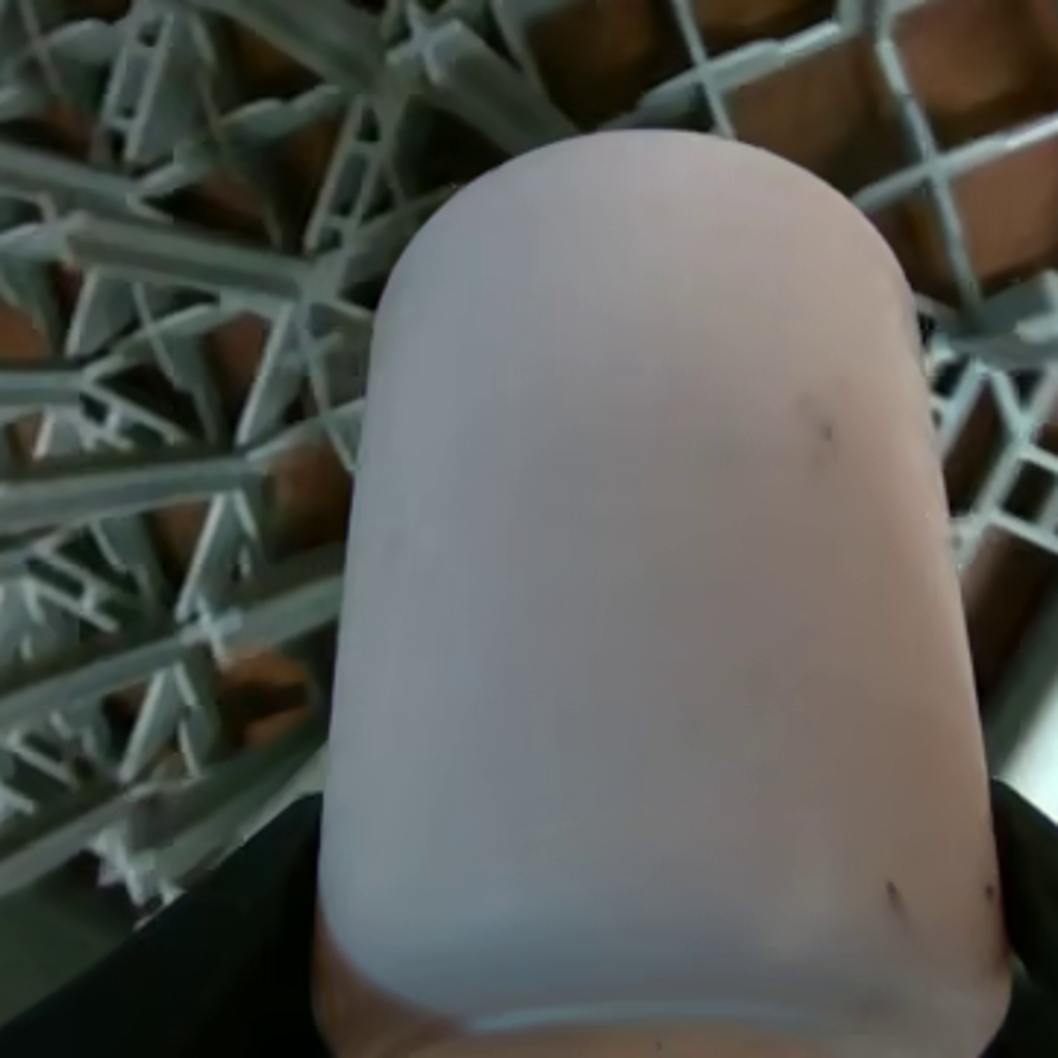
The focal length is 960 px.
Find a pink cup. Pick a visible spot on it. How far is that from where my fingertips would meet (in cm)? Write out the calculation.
Where the fingertips would meet: pixel (632, 874), depth ~ 9.5 cm
Pink cup: pixel (659, 589), depth ~ 7.5 cm
Ahead = object depth - fingertip depth = 7.5 - 9.5 = -2.0 cm
Right of the fingertips ~ 0.2 cm
Down from the fingertips ~ -3.0 cm
Total distance = sqrt(ahead**2 + right**2 + down**2) = sqrt((-2.0)**2 + 0.2**2 + (-3.0)**2) = 3.6 cm
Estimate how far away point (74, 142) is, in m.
0.249
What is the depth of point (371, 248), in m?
0.231
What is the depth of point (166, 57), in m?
0.235
